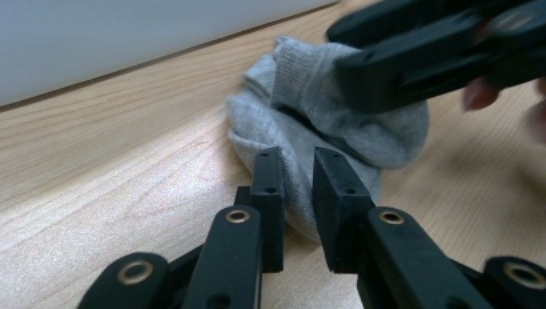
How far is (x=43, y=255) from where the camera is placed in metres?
0.088

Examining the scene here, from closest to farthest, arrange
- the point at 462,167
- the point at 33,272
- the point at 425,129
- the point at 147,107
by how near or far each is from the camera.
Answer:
1. the point at 33,272
2. the point at 425,129
3. the point at 147,107
4. the point at 462,167

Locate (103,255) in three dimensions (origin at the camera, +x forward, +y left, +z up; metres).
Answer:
(0.092, 0.055, -0.033)

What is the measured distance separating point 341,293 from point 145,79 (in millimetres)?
130

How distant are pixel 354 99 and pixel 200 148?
2.72 inches

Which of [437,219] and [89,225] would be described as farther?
[437,219]

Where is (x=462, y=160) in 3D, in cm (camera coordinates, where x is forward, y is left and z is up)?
(17.1, -11.2, -0.4)

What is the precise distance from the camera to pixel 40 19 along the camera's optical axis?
0.097 metres

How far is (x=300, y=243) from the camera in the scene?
110 millimetres

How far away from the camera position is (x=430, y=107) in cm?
19.5

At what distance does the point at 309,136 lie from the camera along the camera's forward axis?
0.109m

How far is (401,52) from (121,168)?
0.106 metres

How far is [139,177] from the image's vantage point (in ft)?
0.363

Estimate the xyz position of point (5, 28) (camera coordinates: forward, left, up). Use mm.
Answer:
(92, 87, 41)

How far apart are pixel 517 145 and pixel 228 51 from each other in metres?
0.202

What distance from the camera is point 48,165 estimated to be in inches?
4.08

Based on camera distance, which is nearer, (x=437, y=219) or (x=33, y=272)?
(x=33, y=272)

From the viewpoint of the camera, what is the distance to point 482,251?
13.6cm

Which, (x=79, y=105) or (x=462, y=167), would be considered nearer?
(x=79, y=105)

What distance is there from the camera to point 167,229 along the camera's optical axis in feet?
0.335

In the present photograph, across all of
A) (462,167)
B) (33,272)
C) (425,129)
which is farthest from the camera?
(462,167)

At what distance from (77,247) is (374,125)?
0.110m
